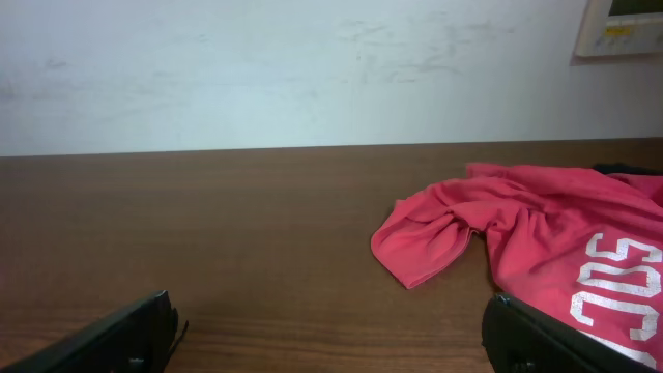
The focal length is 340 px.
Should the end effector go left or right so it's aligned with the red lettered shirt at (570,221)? Right
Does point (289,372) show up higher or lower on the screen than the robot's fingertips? Lower
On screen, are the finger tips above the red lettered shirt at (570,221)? No
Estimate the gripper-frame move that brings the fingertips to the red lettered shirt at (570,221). 9.4 inches right, 3.8 inches down and 8.5 inches forward
